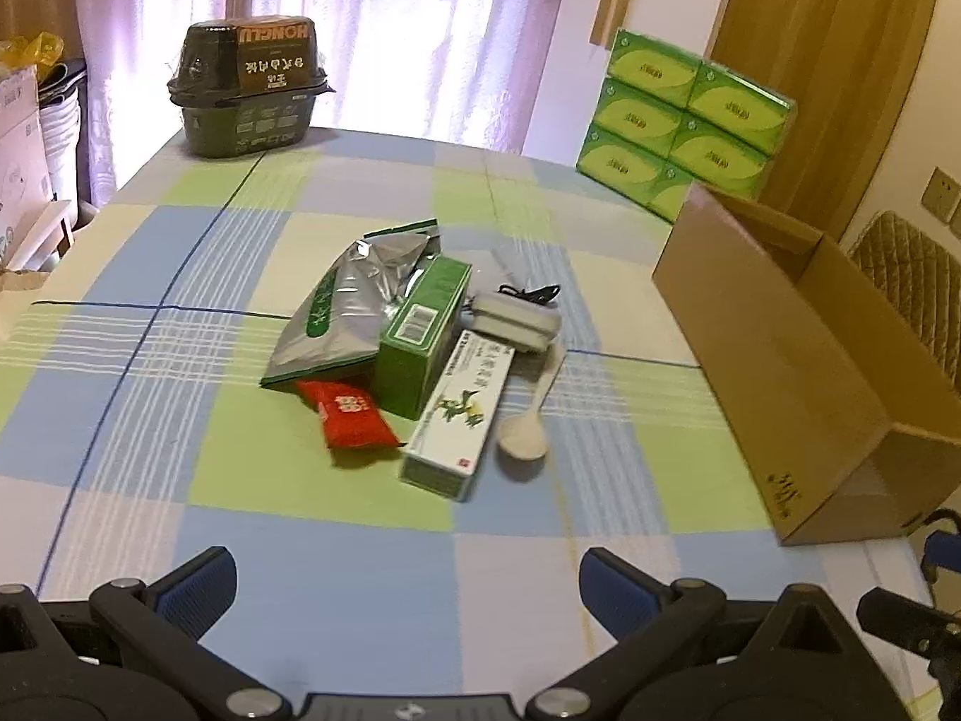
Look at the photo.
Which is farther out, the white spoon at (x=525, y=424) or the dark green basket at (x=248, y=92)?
The dark green basket

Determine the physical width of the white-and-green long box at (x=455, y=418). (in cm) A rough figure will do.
4 cm

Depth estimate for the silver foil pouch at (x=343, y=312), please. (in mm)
335 mm

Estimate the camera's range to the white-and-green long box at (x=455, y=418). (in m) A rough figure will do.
0.31 m

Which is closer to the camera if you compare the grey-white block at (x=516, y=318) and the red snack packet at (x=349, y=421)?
The red snack packet

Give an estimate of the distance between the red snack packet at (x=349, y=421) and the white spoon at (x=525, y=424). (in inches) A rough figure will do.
5 in

